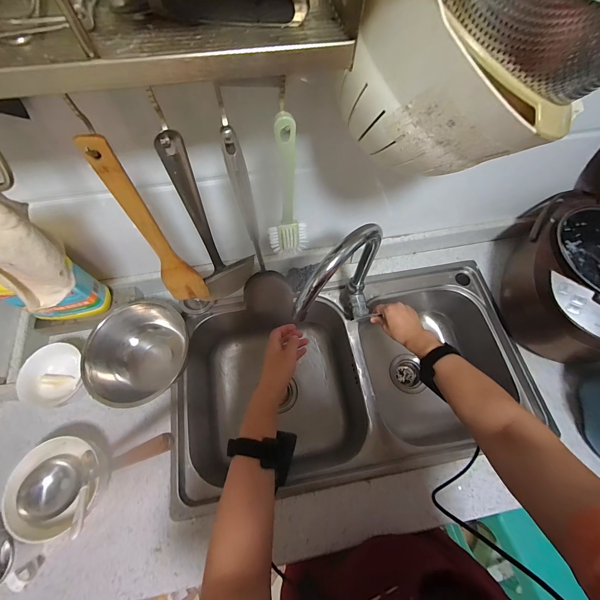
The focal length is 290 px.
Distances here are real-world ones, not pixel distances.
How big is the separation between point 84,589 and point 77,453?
21.2cm

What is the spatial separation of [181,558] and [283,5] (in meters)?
0.750

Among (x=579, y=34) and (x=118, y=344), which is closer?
(x=579, y=34)

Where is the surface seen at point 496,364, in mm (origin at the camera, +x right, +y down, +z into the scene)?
(468, 153, 703)

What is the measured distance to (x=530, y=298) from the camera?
599mm

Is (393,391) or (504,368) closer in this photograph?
(504,368)

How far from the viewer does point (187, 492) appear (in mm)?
553

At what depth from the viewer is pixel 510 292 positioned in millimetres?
650

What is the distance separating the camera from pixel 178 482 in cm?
55.6

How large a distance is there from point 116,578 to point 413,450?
56.8 centimetres

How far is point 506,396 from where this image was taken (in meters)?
0.385

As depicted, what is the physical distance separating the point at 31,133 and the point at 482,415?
0.662m

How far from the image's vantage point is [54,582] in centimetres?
49.3

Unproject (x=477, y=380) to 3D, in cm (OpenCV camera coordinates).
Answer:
(25.0, 11.4, 41.6)

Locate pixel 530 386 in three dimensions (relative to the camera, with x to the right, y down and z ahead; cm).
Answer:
(49.3, 18.5, 63.0)

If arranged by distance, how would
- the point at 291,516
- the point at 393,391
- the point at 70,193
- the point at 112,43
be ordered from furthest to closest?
1. the point at 393,391
2. the point at 291,516
3. the point at 70,193
4. the point at 112,43

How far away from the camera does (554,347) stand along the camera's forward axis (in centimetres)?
59.8

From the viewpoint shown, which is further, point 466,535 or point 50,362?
point 466,535

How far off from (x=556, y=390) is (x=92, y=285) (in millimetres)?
983

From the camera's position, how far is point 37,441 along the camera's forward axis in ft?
1.859

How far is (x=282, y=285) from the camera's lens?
56.7cm

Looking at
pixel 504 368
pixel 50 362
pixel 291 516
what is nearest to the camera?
pixel 291 516

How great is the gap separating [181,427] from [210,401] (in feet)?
0.477
